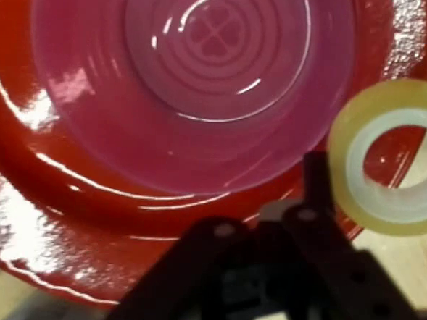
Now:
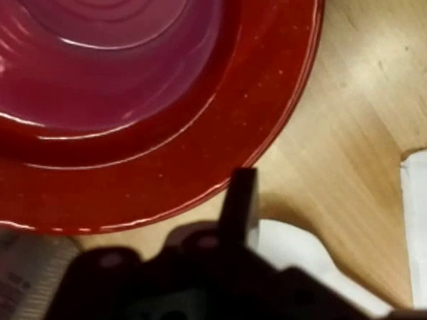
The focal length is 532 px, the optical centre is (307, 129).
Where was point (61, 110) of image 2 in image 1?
[148, 177]
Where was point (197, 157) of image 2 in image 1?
hidden
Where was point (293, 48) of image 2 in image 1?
[400, 135]
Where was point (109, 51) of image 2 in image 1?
[208, 122]
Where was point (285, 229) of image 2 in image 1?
out of view
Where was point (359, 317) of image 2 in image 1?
on the gripper
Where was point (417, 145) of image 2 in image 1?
out of view
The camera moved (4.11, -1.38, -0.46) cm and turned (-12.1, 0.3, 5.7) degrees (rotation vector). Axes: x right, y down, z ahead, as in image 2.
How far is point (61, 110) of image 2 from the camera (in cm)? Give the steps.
Same point in image 1: (148, 177)
Lens distortion: small
Without the rotation = (148, 177) rotated by (12.1, -0.3, -5.7) degrees = (145, 80)
Shift in x = 145 - 61 = 84 px
Pixels from centre = 145 - 307 = -162 px
Depth = (focal length * move right - pixels from centre * move ahead) / shift = (532 * 4.11 - (-162) * (-0.46)) / 84 = (2186.52 - 74.52) / 84 = 2112 / 84 = 25.1 cm
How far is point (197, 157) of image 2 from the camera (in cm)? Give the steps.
Same point in image 1: hidden, so can't triangulate
Depth: about 24.8 cm
